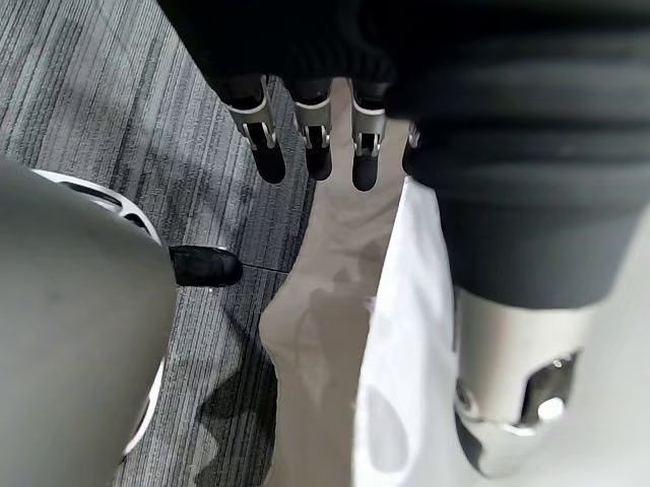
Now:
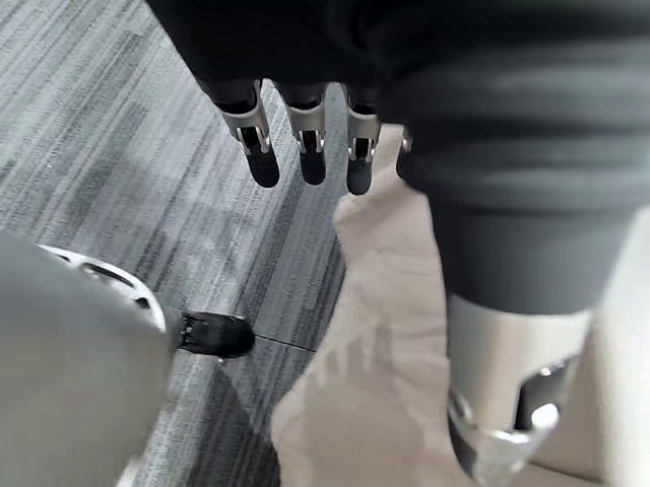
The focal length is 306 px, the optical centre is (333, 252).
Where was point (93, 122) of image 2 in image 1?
[25, 47]
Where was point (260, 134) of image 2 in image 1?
on the gripper
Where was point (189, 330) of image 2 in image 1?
[173, 262]
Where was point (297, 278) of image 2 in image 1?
[276, 204]
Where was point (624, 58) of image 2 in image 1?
on the gripper
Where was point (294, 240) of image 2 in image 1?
hidden
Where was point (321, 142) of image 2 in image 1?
on the gripper
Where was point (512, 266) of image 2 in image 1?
on the gripper
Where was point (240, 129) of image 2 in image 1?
on the gripper
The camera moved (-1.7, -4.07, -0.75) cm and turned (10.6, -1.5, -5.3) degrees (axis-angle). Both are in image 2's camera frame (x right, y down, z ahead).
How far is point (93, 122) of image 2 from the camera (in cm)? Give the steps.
Match in image 1: (25, 47)
Lens distortion: too large to triangulate
Depth ≈ 54.4 cm
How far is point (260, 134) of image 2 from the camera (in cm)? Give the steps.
Match in image 1: it moves with the camera, so can't triangulate
Depth ≈ 14.2 cm
